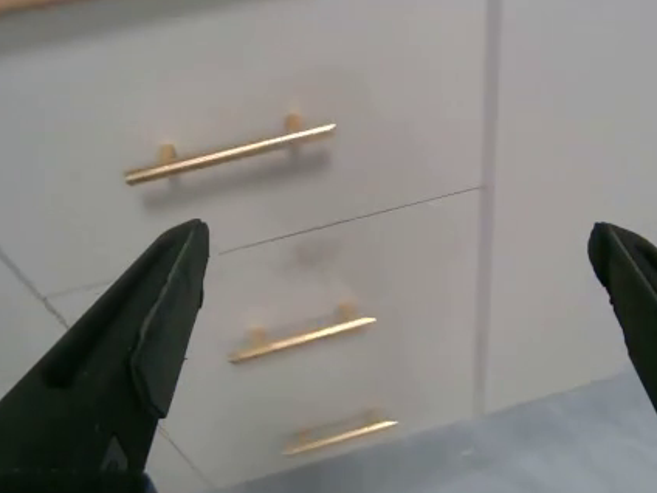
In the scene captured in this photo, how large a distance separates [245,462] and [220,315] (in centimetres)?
33.7

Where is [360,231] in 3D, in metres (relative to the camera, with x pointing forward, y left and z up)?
(0.494, -0.032, 0.015)

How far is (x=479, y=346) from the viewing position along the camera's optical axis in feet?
2.224

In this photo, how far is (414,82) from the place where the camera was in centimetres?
40.2

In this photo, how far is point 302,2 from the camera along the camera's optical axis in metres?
0.345

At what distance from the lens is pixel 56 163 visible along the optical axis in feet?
1.276

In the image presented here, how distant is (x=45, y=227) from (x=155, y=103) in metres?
0.145

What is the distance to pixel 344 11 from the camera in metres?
0.354

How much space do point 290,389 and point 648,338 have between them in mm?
589

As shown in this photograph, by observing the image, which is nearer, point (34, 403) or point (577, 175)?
point (34, 403)

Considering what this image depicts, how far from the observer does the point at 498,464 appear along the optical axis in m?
0.830

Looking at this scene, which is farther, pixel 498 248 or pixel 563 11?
pixel 498 248

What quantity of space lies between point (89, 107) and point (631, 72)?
446 millimetres

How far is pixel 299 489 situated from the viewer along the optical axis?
883 mm

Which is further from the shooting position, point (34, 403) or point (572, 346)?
point (572, 346)

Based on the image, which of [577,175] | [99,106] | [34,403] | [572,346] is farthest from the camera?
[572,346]

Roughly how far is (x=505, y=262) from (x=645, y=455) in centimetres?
50.3

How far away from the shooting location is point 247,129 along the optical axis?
401mm

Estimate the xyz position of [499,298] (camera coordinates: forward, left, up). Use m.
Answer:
(0.613, -0.212, -0.064)

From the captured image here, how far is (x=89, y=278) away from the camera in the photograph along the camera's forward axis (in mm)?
467

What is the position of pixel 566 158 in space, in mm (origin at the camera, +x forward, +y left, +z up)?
(485, -236, 87)

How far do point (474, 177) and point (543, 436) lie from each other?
0.583 m

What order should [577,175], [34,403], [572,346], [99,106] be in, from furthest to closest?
[572,346], [577,175], [99,106], [34,403]
